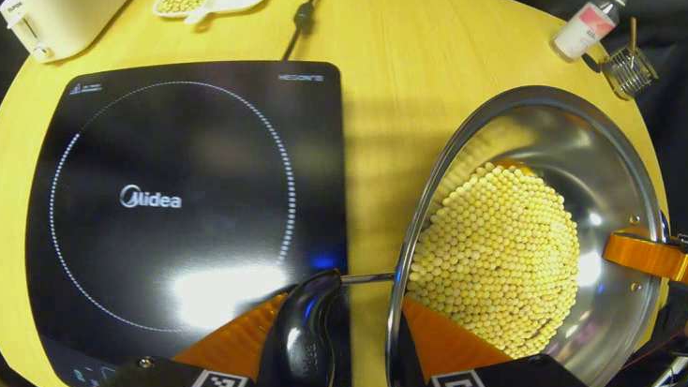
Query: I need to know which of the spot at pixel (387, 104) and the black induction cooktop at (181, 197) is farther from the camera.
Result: In this photo, of the spot at pixel (387, 104) and the black induction cooktop at (181, 197), the more distant one is the spot at pixel (387, 104).
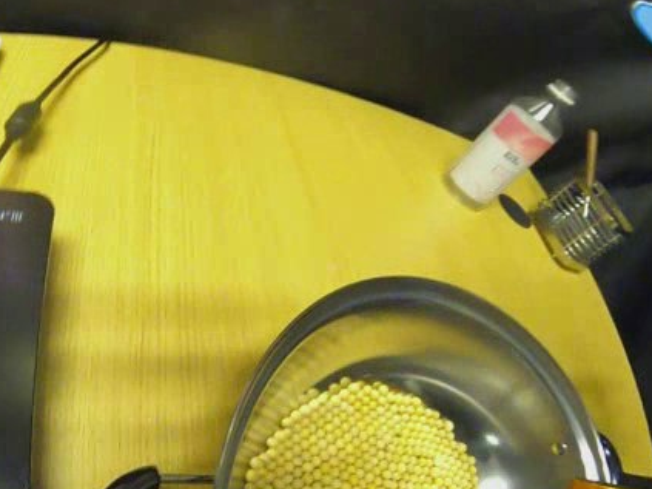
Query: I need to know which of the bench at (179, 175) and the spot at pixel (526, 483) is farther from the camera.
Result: In this photo, of the bench at (179, 175) and the spot at pixel (526, 483), the more distant one is the bench at (179, 175).
